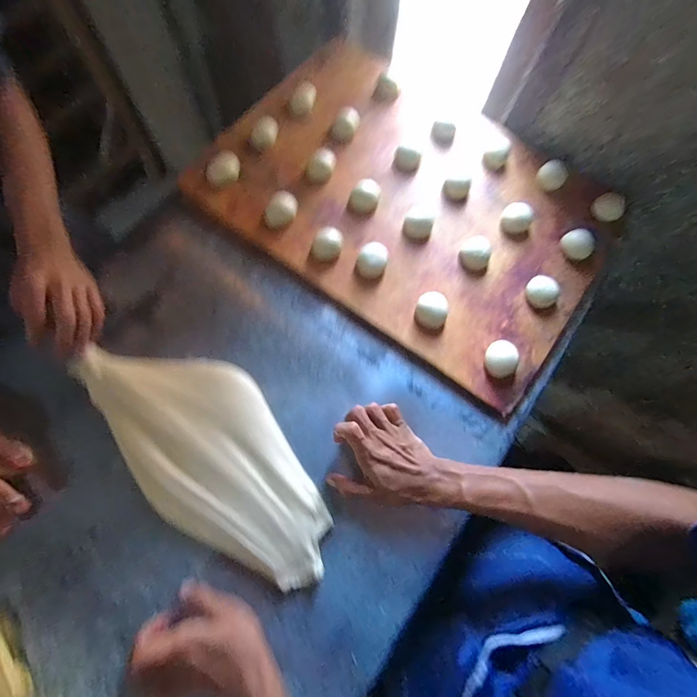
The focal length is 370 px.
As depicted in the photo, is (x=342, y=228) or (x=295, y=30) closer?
(x=342, y=228)

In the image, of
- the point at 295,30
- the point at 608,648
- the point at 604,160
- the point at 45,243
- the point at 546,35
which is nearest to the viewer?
the point at 608,648

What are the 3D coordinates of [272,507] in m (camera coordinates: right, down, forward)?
(-0.090, 0.188, 0.442)

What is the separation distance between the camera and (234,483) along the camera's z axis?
0.445 m

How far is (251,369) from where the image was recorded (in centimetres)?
51.1

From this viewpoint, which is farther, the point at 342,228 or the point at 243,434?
the point at 342,228

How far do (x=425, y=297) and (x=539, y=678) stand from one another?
42.3cm

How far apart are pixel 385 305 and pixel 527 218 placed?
26.5 centimetres

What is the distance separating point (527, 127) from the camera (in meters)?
0.636

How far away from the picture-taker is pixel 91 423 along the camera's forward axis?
18.67 inches

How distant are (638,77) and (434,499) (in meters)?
0.631

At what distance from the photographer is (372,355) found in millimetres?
523

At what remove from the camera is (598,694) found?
0.314 m

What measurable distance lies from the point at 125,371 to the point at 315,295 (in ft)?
0.877

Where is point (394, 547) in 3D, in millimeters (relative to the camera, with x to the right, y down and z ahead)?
(57, 243, 458)

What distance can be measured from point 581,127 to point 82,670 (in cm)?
97.8

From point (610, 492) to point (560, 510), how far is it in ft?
0.163

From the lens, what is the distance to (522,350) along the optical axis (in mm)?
522

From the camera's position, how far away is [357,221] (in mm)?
575

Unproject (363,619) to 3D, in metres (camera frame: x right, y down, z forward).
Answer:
(0.017, 0.310, 0.428)

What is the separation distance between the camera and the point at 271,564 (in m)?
0.429

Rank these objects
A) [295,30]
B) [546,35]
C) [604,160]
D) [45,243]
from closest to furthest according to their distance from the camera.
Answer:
[45,243], [546,35], [604,160], [295,30]
